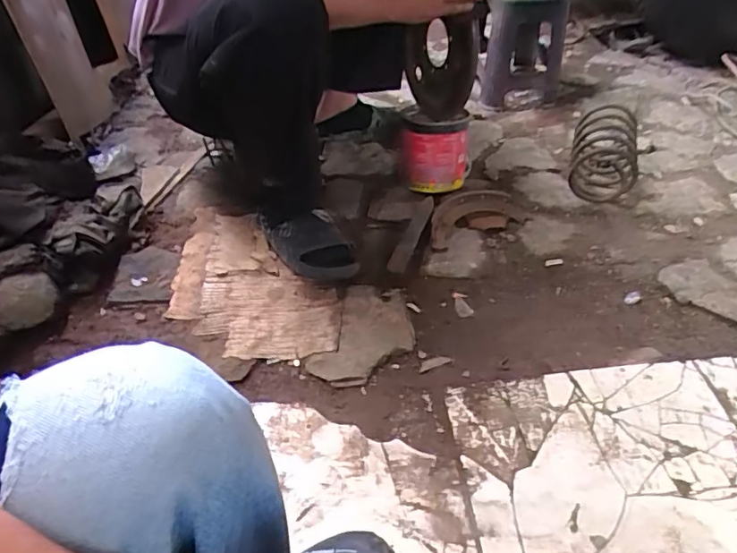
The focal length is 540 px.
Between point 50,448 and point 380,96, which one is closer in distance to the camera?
point 50,448

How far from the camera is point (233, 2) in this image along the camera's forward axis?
2.039 ft

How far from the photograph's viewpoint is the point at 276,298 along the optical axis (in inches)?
37.93

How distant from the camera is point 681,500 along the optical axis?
0.69m

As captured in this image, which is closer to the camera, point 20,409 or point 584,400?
point 20,409

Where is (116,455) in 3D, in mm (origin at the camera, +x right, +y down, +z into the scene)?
(-113, 81, 242)

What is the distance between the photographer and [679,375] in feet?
2.72

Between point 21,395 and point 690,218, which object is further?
point 690,218

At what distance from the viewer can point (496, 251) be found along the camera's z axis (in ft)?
3.46

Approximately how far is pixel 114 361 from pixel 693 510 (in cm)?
71.7

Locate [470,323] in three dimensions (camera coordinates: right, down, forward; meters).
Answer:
(0.176, 0.082, 0.942)

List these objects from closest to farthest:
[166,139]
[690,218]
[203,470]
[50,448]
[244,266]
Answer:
[50,448] → [203,470] → [244,266] → [690,218] → [166,139]

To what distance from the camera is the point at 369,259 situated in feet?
3.55

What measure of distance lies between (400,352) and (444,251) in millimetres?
250

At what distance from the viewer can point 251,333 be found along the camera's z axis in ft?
2.95

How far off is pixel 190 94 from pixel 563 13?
954 mm

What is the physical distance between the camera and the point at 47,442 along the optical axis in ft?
0.78

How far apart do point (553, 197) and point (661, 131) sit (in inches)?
15.38

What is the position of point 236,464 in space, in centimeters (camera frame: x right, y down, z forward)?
(-7.3, 10.5, 30.0)

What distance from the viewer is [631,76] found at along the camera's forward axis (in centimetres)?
156.1

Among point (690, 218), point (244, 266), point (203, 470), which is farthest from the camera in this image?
point (690, 218)

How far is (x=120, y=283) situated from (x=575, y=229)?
2.859ft

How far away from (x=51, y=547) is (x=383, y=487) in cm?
54.2
